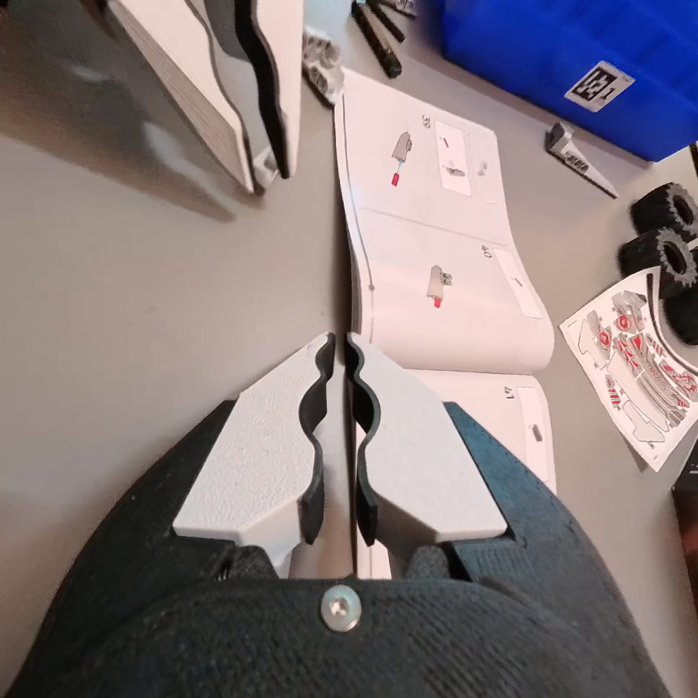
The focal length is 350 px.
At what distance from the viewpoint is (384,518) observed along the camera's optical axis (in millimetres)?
68

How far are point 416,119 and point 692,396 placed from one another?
29.0 cm

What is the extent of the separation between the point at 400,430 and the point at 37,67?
0.703ft

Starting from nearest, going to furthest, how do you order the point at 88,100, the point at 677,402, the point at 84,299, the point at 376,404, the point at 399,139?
the point at 376,404 → the point at 84,299 → the point at 88,100 → the point at 399,139 → the point at 677,402

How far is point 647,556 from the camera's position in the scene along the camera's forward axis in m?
0.219

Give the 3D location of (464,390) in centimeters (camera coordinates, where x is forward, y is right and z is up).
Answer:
(19.1, 6.3, -2.4)

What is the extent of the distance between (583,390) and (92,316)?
282 millimetres

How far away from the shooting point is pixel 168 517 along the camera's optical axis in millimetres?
63

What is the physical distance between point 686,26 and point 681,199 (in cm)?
13.1

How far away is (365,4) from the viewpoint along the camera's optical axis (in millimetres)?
248

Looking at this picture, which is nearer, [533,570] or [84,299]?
[533,570]

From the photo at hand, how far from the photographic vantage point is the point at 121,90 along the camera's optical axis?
0.165 m

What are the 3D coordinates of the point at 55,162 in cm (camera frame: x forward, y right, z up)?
(14.4, -12.1, 7.6)

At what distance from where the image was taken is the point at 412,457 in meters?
0.077

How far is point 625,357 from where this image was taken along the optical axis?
0.877 ft

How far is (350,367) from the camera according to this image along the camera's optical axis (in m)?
0.127

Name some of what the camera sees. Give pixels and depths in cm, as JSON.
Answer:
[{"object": "grey sub-assembly", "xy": [320, 60], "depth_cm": 21.8}, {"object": "blue bin", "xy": [575, 20], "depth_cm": 24.9}, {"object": "open instruction booklet", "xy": [441, 244], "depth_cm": 20.9}, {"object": "sticker sheet", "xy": [641, 369], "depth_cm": 27.0}]

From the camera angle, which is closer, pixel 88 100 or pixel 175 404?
pixel 175 404
